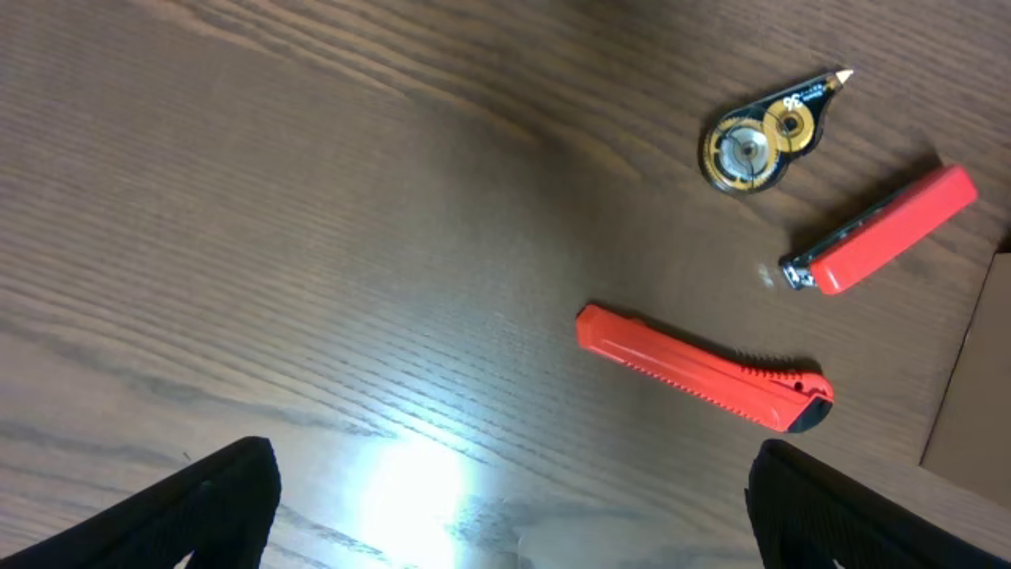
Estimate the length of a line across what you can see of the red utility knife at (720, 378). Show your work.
Physical size ≈ 14.6 cm
Opposite edges: (577, 334), (828, 411)
Size in the image = √((828 − 577)² + (411 − 334)²) = 263 px
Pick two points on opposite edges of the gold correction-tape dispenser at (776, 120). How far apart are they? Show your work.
Physical size ≈ 3.7 cm
Opposite edges: (767, 96), (792, 159)
Size in the image = √((792 − 767)² + (159 − 96)²) = 68 px
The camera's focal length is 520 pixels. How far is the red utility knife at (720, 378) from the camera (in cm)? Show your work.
Distance from the camera = focal length × physical size ÷ size in the image = 520 × 14.6 ÷ 263 = 28.9 cm
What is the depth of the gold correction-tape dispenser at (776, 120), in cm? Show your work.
Distance from the camera = focal length × physical size ÷ size in the image = 520 × 3.7 ÷ 68 = 28.3 cm
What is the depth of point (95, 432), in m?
0.285
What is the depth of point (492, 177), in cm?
28.8
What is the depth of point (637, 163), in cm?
29.0
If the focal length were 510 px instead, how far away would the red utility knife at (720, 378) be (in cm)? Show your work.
Distance from the camera = focal length × physical size ÷ size in the image = 510 × 14.6 ÷ 263 = 28.3 cm
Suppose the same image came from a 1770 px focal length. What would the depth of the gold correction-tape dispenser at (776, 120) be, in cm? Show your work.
Distance from the camera = focal length × physical size ÷ size in the image = 1770 × 3.7 ÷ 68 = 96.3 cm
